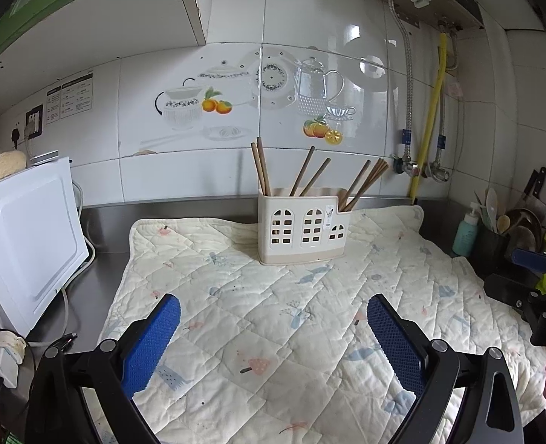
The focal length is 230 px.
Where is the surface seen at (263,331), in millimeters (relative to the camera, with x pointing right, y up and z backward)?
(-13, -152, -300)

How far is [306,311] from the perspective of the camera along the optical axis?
34.2 centimetres

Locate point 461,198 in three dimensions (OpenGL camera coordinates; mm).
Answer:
(628, 86, -587)

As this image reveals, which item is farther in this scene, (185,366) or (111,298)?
(111,298)

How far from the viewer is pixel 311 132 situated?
50.5 centimetres

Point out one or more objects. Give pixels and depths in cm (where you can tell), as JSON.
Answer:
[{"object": "white holder", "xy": [302, 228], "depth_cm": 44.8}, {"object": "white microwave", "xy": [26, 243]}, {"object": "white tiled wall", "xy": [309, 24]}, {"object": "soft quilted mat", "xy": [309, 344], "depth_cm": 27.7}, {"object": "shiny metal counter", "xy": [106, 228], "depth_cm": 47.8}]

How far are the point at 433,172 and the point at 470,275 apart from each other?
0.318 meters

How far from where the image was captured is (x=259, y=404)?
193 millimetres

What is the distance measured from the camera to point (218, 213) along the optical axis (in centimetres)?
51.0

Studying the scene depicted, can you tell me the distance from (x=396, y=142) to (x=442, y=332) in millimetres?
489

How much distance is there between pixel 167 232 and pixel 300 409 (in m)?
0.437

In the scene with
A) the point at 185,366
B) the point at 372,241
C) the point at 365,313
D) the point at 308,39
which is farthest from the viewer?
the point at 372,241

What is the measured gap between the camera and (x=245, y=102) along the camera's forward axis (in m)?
0.455

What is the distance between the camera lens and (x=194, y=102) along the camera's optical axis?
43.4 cm

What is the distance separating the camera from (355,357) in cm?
25.2

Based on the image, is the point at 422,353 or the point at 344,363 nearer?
the point at 422,353

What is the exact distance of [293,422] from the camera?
17.2 centimetres

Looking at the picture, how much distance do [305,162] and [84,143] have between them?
54.0 cm
